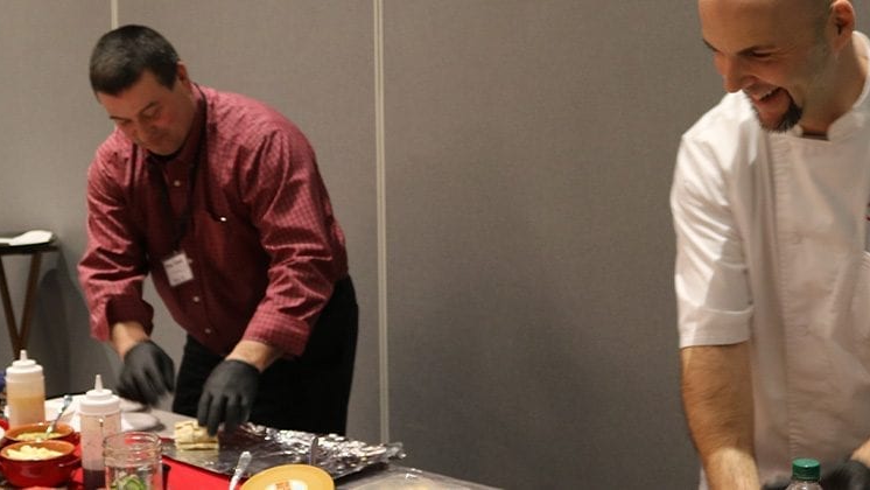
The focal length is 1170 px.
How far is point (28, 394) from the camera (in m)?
2.018
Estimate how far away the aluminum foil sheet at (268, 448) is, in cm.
186.4
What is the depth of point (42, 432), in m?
1.930
